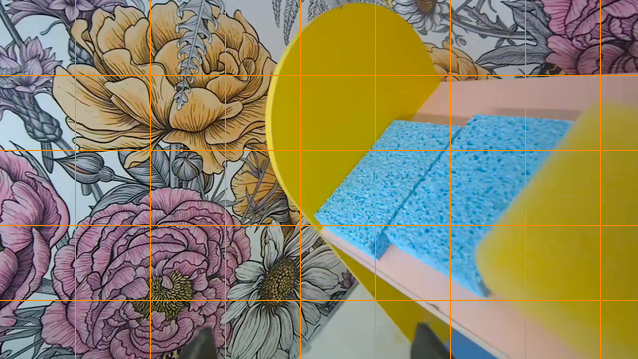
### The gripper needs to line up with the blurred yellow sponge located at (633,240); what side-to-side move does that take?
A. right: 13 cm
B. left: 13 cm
A

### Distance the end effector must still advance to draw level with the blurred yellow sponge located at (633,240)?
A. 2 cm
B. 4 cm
B

